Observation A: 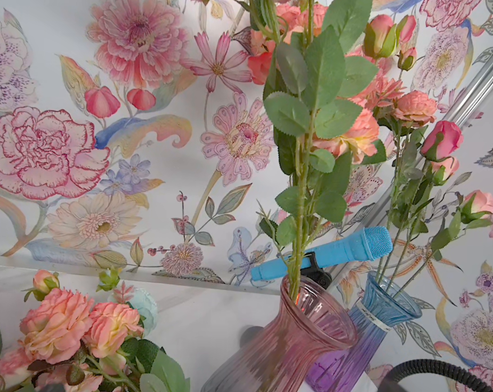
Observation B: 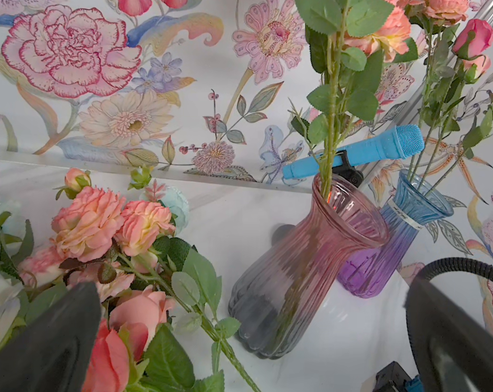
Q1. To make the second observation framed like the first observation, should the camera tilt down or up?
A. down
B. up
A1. B

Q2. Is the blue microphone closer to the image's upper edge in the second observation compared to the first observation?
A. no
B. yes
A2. B

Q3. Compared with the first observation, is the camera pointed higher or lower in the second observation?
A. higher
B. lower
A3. B

